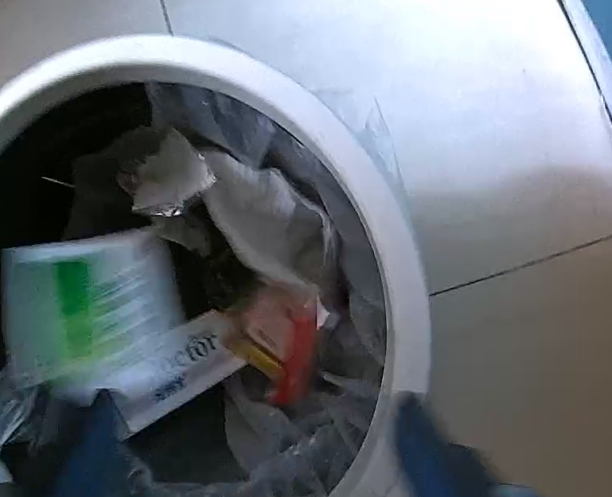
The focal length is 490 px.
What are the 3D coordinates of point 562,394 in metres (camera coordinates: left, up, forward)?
(-0.214, -0.117, 0.349)

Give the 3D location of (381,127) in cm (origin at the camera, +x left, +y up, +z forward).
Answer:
(-6.1, 9.7, 38.0)

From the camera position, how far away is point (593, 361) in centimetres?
34.6

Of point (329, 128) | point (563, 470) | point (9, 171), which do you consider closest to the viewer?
point (329, 128)

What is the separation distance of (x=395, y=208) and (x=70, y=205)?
0.183 metres

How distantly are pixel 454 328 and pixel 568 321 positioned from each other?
0.098 metres

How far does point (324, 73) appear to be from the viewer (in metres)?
0.388

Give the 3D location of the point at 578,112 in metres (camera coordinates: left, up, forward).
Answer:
(-0.231, 0.114, 0.351)

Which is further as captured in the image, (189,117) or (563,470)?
(563,470)

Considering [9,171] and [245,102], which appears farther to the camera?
[9,171]

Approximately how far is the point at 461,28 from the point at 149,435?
39.0 cm

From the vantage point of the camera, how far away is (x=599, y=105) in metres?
0.347

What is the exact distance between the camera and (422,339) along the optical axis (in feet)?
0.530

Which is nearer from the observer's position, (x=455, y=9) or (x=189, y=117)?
(x=189, y=117)

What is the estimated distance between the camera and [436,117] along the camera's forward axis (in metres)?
0.372

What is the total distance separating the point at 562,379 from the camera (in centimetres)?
35.0

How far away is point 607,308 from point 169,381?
34.1 centimetres

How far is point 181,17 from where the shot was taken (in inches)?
16.05

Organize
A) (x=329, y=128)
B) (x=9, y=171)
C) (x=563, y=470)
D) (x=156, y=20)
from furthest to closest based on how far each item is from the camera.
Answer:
(x=156, y=20)
(x=563, y=470)
(x=9, y=171)
(x=329, y=128)

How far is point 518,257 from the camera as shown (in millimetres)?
360

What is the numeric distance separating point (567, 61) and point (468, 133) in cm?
11.9

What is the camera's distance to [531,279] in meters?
0.357

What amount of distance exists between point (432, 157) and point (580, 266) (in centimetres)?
15.1
